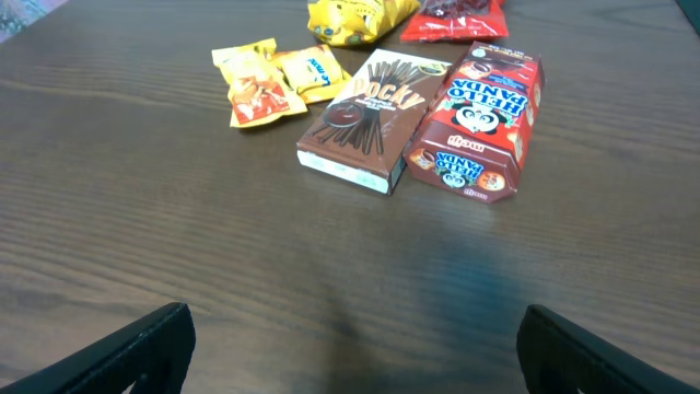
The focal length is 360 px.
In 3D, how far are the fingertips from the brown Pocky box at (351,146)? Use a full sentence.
The separation between the fingertips and the brown Pocky box at (351,146) measures 18.2 centimeters.
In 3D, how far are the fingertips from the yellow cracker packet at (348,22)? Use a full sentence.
The separation between the fingertips and the yellow cracker packet at (348,22) measures 33.4 centimeters.
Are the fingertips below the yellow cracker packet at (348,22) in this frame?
Yes.
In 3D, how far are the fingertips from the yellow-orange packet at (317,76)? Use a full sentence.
The separation between the fingertips and the yellow-orange packet at (317,76) measures 27.1 centimeters.
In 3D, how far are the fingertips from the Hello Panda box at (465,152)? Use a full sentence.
The separation between the fingertips and the Hello Panda box at (465,152) measures 17.1 centimeters.
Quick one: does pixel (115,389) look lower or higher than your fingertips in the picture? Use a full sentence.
In the picture, pixel (115,389) appears lower than the fingertips.
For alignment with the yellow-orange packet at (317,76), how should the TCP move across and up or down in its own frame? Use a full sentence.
The alignment correction needed for the yellow-orange packet at (317,76) in the gripper's frame is 3.1 centimeters left and 2.9 centimeters up.
